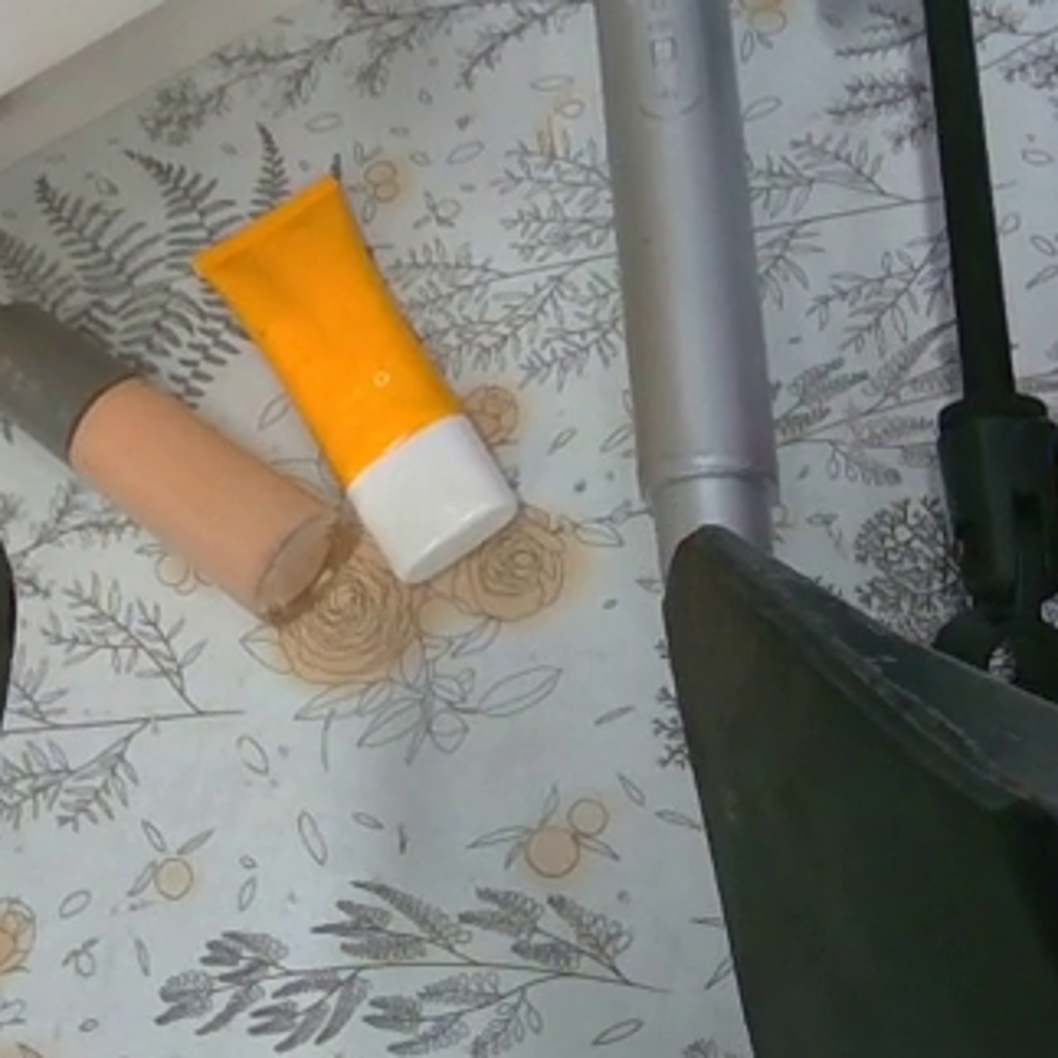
The physical width of the orange tube comes out to 35 mm.
